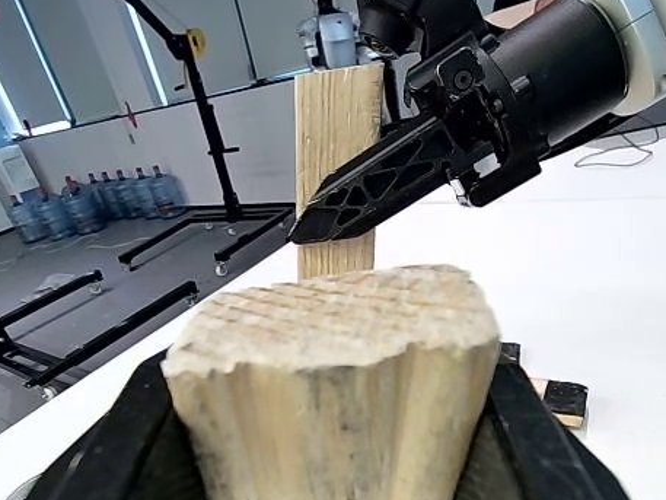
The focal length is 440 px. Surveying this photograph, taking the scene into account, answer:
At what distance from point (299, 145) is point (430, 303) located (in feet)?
0.468

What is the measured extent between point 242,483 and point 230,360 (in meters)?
0.022

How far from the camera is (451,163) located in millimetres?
167

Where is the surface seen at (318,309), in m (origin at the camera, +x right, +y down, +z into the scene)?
(-0.002, 0.010, 0.069)

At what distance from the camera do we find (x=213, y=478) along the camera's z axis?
0.220 feet

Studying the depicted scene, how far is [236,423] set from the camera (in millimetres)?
62

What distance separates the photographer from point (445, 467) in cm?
6.4

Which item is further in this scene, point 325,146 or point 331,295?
point 325,146

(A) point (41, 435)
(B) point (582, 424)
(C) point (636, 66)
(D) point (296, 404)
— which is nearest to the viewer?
(D) point (296, 404)

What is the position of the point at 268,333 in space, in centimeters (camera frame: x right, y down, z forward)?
(-1.0, 1.2, 6.5)

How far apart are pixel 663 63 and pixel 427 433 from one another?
16.2 centimetres

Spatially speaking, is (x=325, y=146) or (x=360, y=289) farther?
(x=325, y=146)

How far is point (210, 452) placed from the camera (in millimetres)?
65

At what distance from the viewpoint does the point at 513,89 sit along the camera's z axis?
16.0 centimetres

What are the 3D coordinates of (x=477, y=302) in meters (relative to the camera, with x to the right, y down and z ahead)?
(0.022, 0.008, 0.066)

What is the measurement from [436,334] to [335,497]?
32 millimetres

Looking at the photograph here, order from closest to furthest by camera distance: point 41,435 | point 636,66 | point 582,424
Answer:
point 636,66 < point 582,424 < point 41,435

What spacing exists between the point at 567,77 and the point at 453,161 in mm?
46

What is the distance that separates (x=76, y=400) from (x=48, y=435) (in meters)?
0.044

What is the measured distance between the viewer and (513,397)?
0.062 m

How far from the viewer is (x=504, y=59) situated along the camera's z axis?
165 mm

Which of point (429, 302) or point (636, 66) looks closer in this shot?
point (429, 302)

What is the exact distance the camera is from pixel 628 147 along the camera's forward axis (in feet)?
2.641
